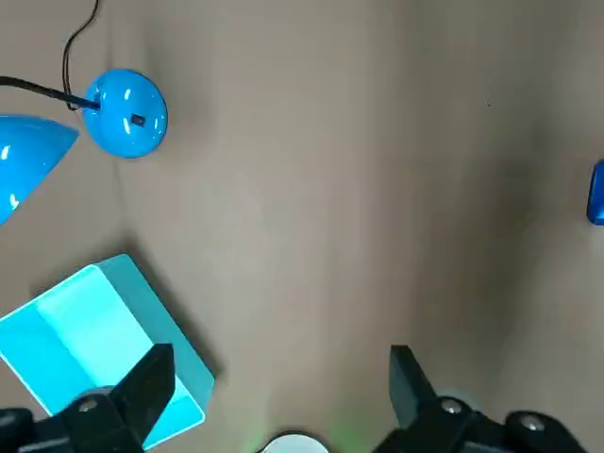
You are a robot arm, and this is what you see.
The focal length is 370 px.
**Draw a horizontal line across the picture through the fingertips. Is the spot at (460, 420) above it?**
no

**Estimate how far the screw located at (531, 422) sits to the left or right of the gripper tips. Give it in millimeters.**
right by 65 mm

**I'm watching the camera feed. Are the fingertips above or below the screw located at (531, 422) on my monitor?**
above

